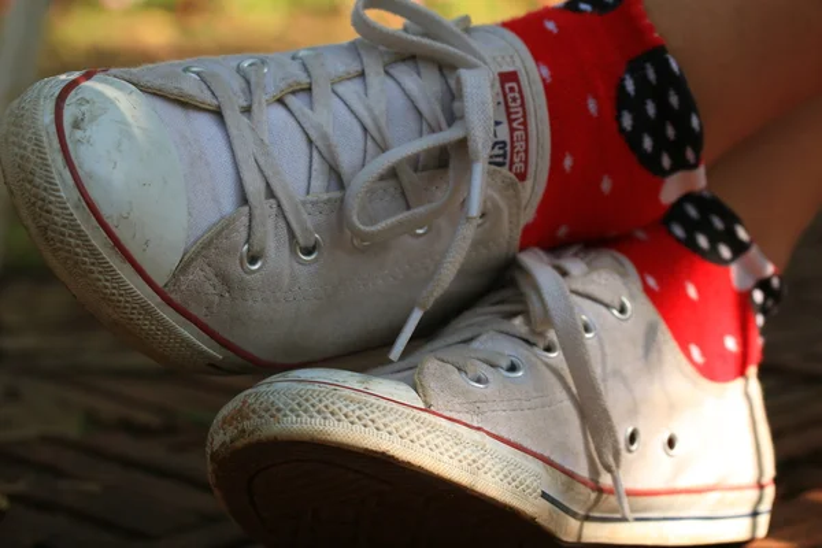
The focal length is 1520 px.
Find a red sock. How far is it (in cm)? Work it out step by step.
Position in the image: (706, 284)
Opposite edges: (671, 207), (747, 369)
Apparent size = sqrt((747 - 671)^2 + (369 - 207)^2) = 179 px
True size ≈ 8.7 cm
Depth = focal length * true size / apparent size = 1520 * 8.7 / 179 = 73.9 cm
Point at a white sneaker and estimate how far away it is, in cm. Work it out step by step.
Position in the image: (508, 432)
Opposite edges: (208, 456), (763, 411)
Apparent size = sqrt((763 - 208)^2 + (456 - 411)^2) = 557 px
True size ≈ 24.0 cm
Depth = focal length * true size / apparent size = 1520 * 24.0 / 557 = 65.5 cm
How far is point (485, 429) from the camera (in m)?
0.622
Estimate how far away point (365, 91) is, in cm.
67.3
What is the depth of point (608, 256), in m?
0.728
